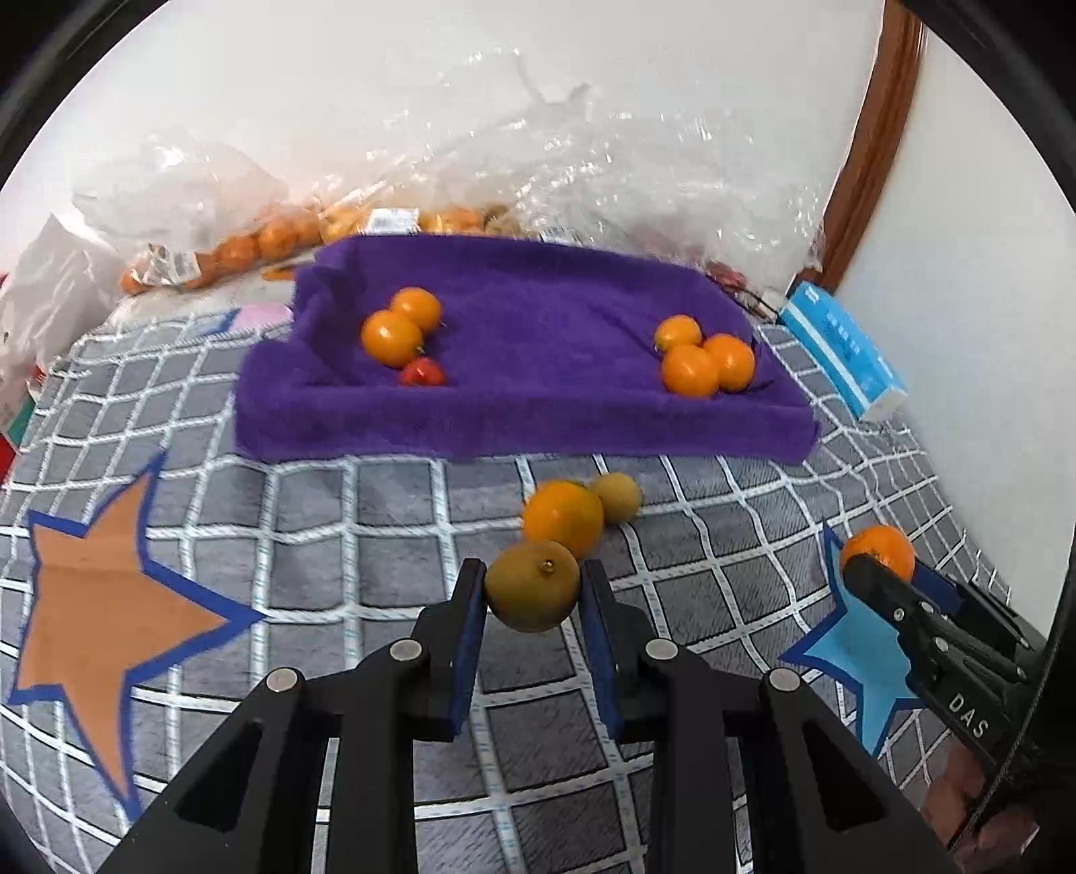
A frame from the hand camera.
Is the small yellow-green fruit at (618,493)'s center x pixel coordinate greater than the small red fruit at (424,371)'s?
(A) no
(B) yes
Answer: B
Suppose a pointer is wrongly resting on the small yellow-green fruit at (618,493) instead of the small red fruit at (424,371). To fix it, should it slide left or right in the picture?
(A) left
(B) right
Answer: A
Which of the small yellow-green fruit at (618,493) or the kiwi-like brown-green fruit at (532,583) would a ball rolled straight from the camera at constant speed take longer to hit, if aimed at each in turn?
(A) the small yellow-green fruit
(B) the kiwi-like brown-green fruit
Answer: A
